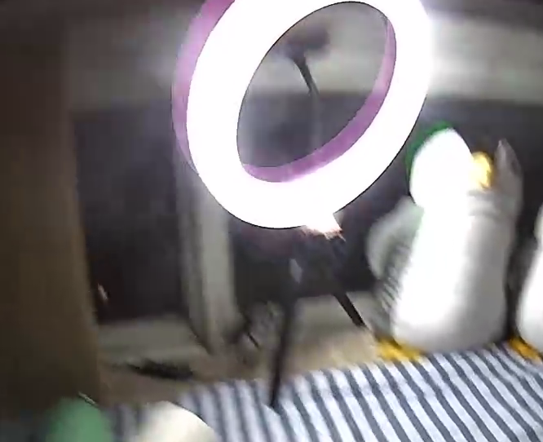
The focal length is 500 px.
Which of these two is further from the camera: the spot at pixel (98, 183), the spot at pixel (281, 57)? spot at pixel (98, 183)
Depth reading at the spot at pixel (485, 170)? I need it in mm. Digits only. 531
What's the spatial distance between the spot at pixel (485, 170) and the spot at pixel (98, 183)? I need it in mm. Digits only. 457
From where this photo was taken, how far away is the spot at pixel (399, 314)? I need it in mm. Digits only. 601
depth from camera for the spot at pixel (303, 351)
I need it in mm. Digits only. 614
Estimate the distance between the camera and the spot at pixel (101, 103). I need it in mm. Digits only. 542
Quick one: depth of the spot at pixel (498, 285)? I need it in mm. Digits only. 581
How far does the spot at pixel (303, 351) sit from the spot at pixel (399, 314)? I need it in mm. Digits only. 129
